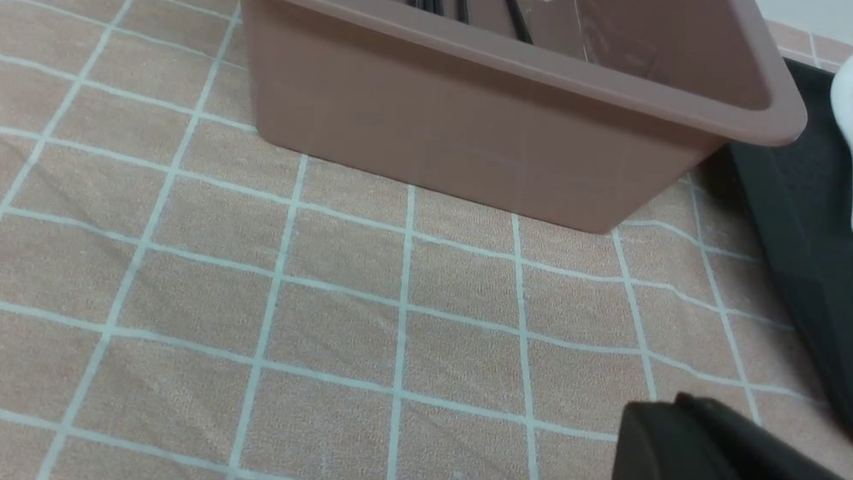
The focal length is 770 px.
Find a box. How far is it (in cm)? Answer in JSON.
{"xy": [473, 119], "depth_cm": 27.6}
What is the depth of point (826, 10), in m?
0.526
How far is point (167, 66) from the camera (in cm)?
31.8
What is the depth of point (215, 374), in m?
0.228
